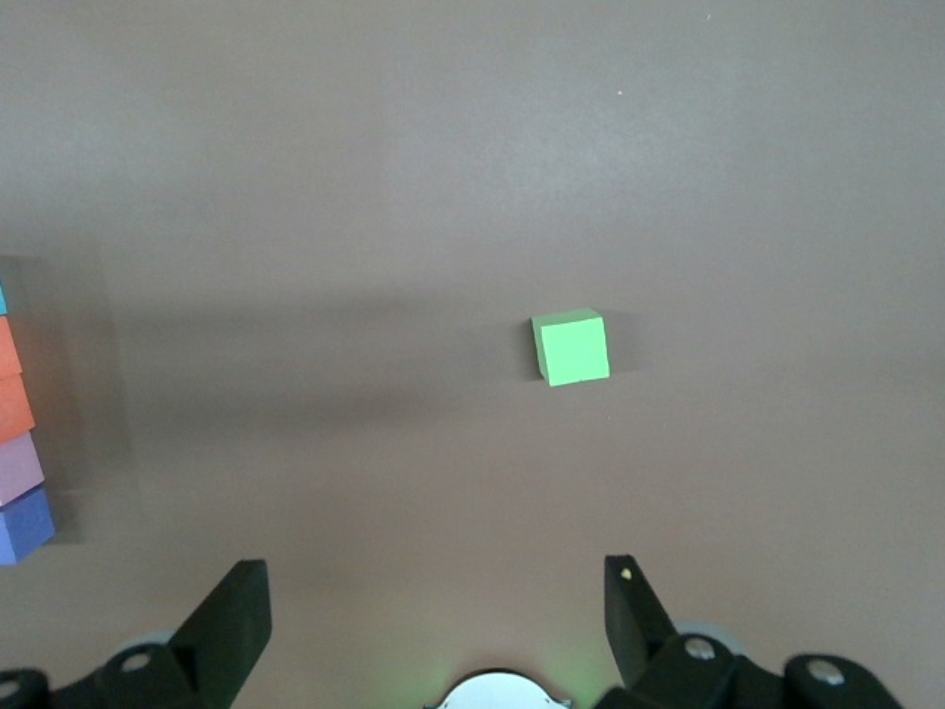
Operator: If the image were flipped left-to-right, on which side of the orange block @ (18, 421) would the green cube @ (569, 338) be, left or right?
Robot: left
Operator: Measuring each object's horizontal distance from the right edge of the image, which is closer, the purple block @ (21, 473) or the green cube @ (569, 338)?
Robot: the green cube
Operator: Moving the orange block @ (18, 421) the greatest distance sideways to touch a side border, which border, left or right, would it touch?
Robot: right
